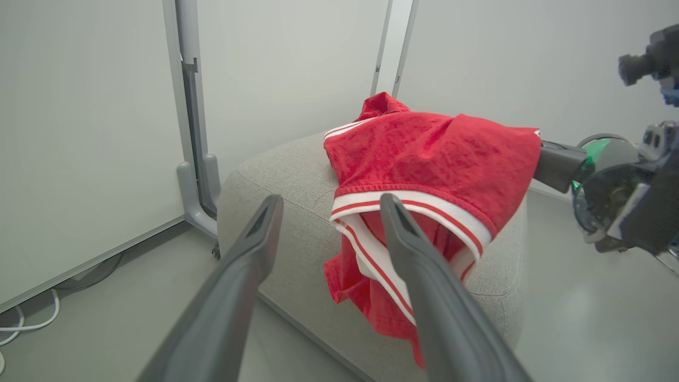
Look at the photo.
Operator: Okay, point (x=522, y=96) versus point (x=552, y=349): which one's closer to the camera?
Robot: point (x=552, y=349)
Operator: What's the depth to point (x=592, y=255)? Answer in meters.
Robot: 0.942
Operator: I need to know if point (x=366, y=15) is closer than 0.6 m to the camera.
Robot: no
Operator: Point (x=585, y=115) further away than point (x=250, y=25)?
Robot: yes
Operator: Can you tell how far point (x=520, y=59) is from the camera? Answer in meters.
Robot: 1.084
Operator: Determine the distance from point (x=552, y=349) to point (x=585, y=115). Answer in meters.
Robot: 0.953
